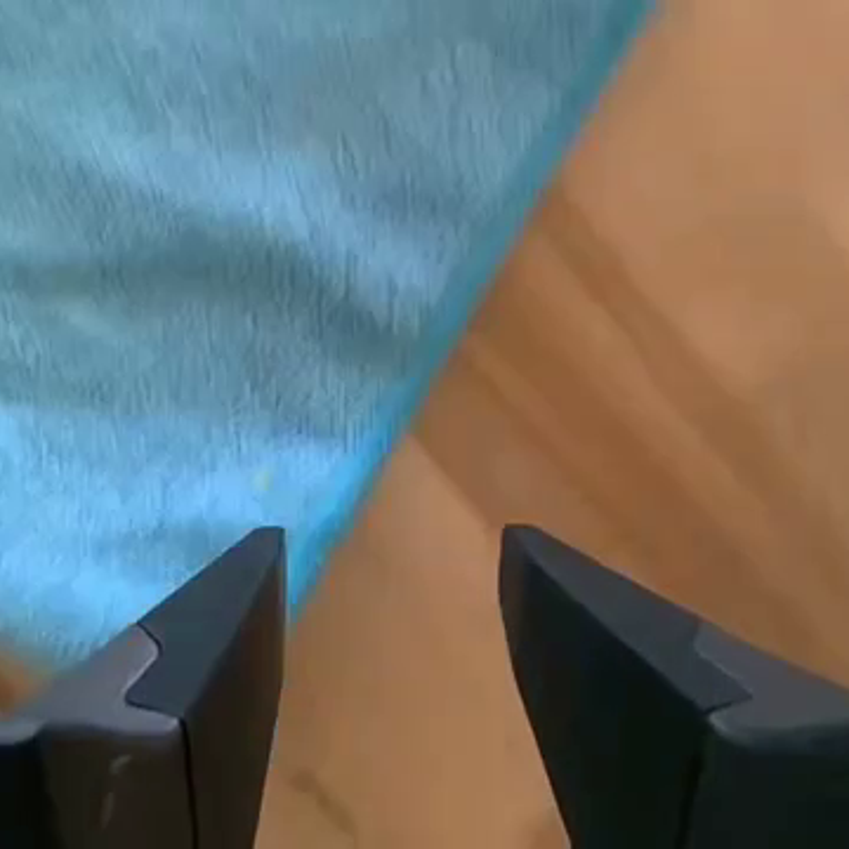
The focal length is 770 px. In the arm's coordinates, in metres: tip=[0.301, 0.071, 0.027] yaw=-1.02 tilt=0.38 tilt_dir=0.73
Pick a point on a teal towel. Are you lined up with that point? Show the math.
Teal towel: pixel (29, 260)
Where the gripper would land: (391, 525)
Offset right in the picture ≈ -0.072 m
Offset up in the picture ≈ 0.053 m
Picture right, in the arm's axes = (cos(yaw), sin(yaw)) = (cos(-1.02), sin(-1.02)) = (0.523, -0.852)
Picture up, in the arm's axes = (-sin(yaw), cos(yaw)) = (0.852, 0.523)
Move = offset right * picture right + offset up * picture up = -0.072 * (0.523, -0.852) + 0.053 * (0.852, 0.523) = (0.007, 0.089) m
Goal = tip + move = (0.301, 0.071) + (0.007, 0.089) = (0.308, 0.160) m
Length of the move = sqrt(0.007^2 + 0.089^2) = 0.089 m
Lined up (within 0.02 m)? 0.089 >= 0.02, so no
